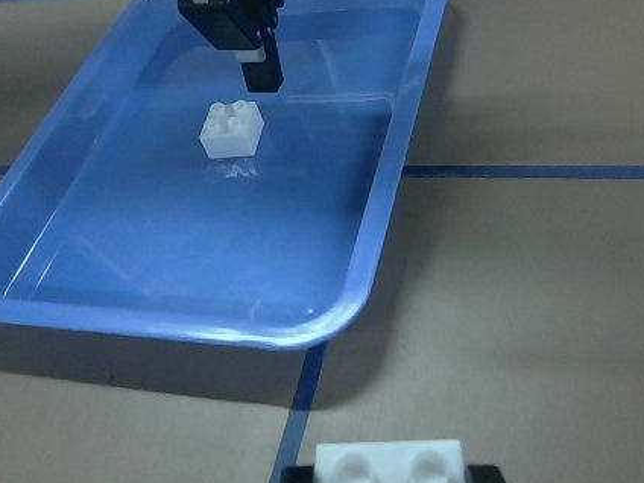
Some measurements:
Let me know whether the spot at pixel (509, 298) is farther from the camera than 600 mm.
no
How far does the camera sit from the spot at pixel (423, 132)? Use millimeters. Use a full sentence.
The range from the camera to the spot at pixel (423, 132) is 434 mm.
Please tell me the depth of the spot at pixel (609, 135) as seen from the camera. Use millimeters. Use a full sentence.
The z-distance from the camera to the spot at pixel (609, 135) is 392 mm.
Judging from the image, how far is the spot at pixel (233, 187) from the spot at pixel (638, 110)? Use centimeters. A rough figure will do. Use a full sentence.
Measured in 3D, the distance from the spot at pixel (233, 187) to the spot at pixel (638, 110) is 24 cm.
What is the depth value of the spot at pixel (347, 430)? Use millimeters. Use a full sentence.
The estimated depth of the spot at pixel (347, 430) from the camera is 319 mm.
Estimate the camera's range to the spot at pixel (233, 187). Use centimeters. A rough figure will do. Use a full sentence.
Looking through the camera, the spot at pixel (233, 187) is about 44 cm away.
